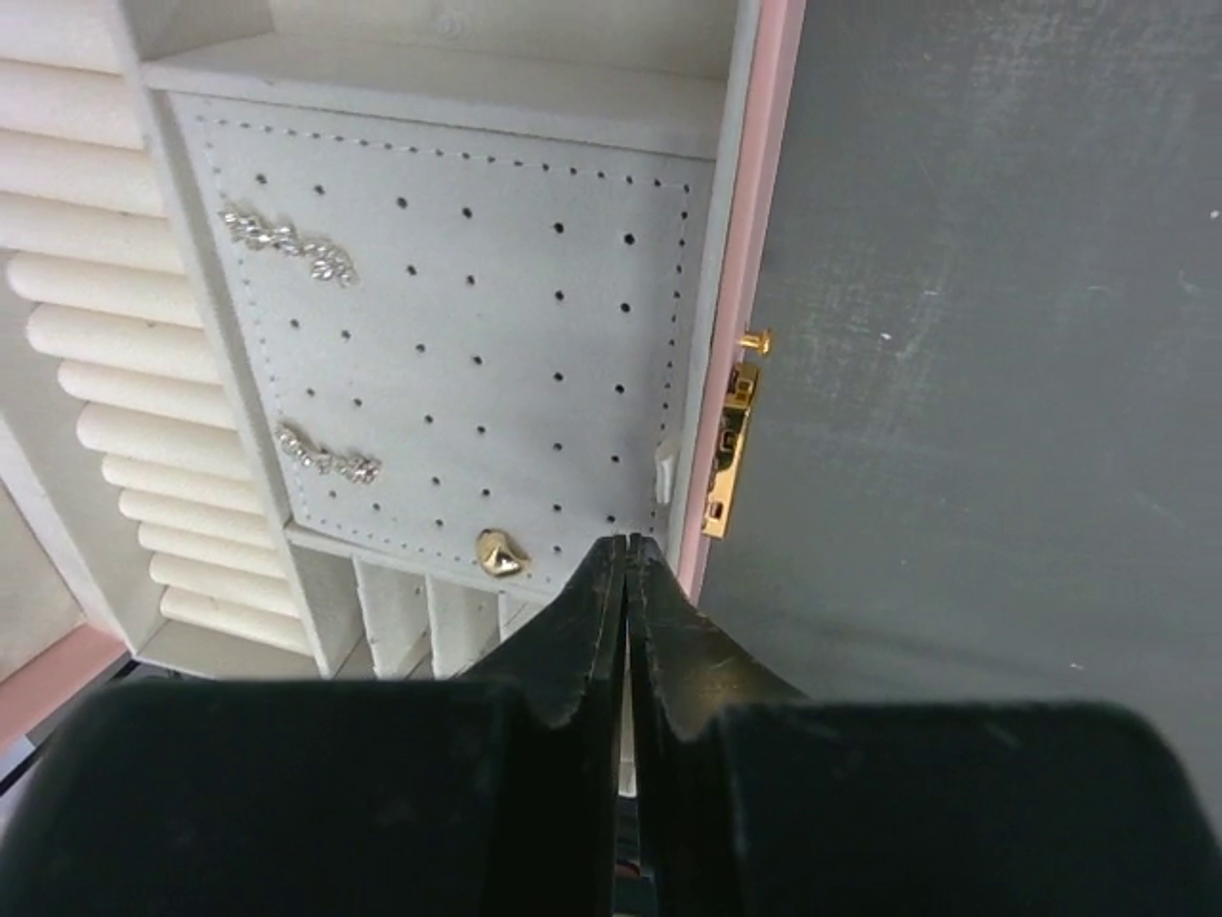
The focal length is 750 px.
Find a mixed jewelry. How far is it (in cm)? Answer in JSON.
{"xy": [325, 455], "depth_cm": 16.7}
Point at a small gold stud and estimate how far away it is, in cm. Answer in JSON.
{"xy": [501, 554], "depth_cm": 16.9}
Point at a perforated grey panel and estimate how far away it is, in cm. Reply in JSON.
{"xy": [516, 325], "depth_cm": 13.4}
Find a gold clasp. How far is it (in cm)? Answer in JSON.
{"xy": [732, 449], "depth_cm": 13.9}
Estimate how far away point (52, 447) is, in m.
0.19
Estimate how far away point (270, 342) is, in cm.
15.4
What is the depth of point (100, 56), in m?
0.13
